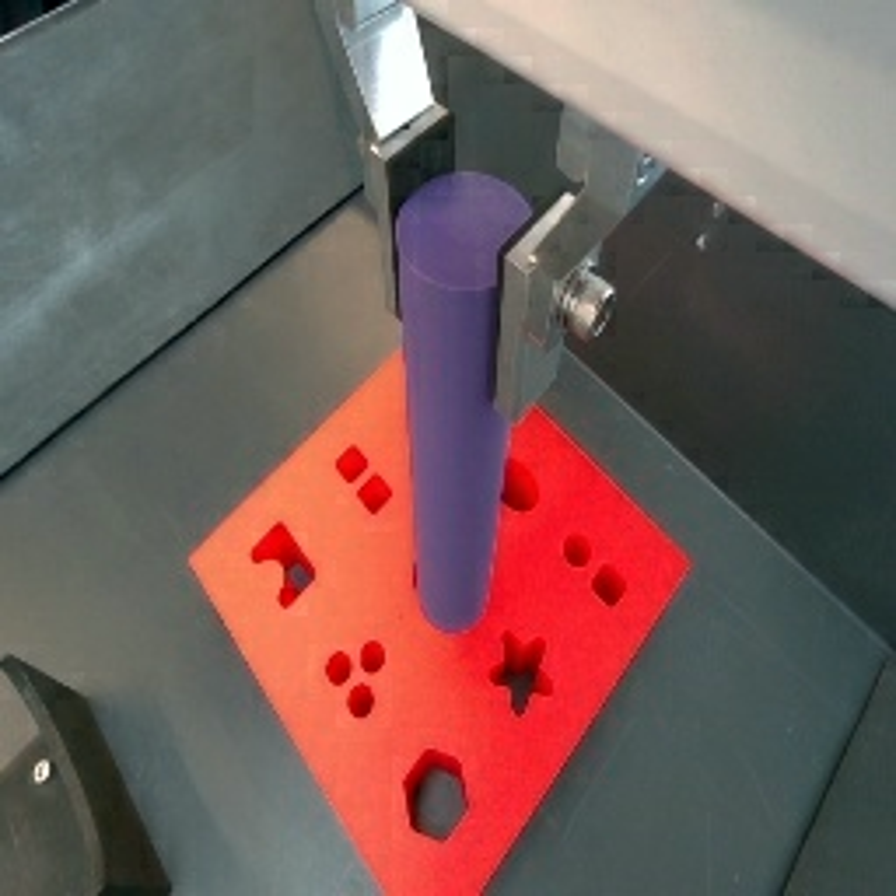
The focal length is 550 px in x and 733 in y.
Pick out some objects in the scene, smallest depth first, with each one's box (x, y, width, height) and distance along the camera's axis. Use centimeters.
- red board with holes: [192, 357, 498, 539]; 29.7 cm
- black plastic part: [0, 658, 172, 238]; 32.8 cm

